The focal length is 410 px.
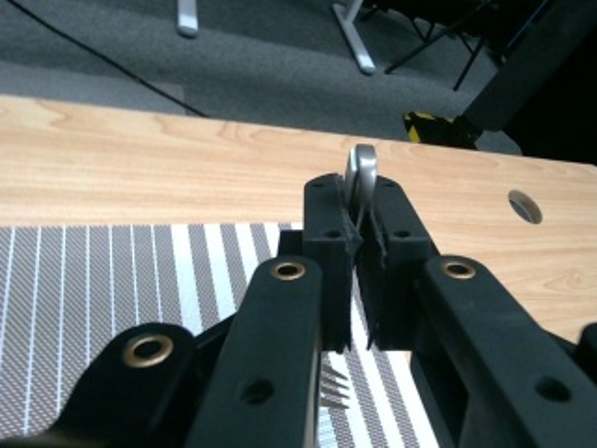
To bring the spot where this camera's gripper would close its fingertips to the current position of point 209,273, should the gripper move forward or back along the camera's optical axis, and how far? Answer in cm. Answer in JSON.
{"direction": "forward", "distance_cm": 16.9}

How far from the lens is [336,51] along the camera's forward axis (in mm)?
1846

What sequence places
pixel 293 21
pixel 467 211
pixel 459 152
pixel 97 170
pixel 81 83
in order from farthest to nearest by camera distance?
pixel 293 21, pixel 81 83, pixel 459 152, pixel 467 211, pixel 97 170

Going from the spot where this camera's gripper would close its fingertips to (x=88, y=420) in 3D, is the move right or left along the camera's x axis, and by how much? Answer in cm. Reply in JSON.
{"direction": "left", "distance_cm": 3.7}

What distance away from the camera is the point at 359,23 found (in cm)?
209.6

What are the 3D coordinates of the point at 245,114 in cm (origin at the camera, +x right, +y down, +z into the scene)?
(-17.8, -36.9, 138.6)

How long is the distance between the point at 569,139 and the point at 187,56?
1352 millimetres

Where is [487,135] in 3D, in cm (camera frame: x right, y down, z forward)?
(84.6, -39.6, 175.3)

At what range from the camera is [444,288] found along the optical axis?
0.228 feet

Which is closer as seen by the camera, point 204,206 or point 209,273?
point 209,273

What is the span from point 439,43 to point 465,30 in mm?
161

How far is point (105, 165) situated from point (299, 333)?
280 millimetres

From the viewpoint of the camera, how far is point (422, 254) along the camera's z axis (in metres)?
0.08

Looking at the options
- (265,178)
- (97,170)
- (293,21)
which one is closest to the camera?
(97,170)

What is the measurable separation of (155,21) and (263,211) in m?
1.48

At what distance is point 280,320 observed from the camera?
64 mm

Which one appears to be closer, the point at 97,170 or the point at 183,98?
the point at 97,170

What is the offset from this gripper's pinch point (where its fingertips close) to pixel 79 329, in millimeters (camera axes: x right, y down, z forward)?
(-133, 63, 124)

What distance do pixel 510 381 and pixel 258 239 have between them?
0.26m

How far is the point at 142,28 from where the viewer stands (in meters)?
1.47

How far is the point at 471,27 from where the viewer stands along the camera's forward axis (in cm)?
224.6

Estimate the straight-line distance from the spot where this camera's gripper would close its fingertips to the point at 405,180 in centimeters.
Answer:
32.0

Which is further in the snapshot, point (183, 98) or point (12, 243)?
point (183, 98)

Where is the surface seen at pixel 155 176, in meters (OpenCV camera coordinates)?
(-0.105, -0.035, 0.307)

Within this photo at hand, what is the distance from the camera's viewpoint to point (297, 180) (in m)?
0.36

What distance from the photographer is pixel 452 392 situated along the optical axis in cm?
7.2

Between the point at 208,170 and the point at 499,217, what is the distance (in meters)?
0.31
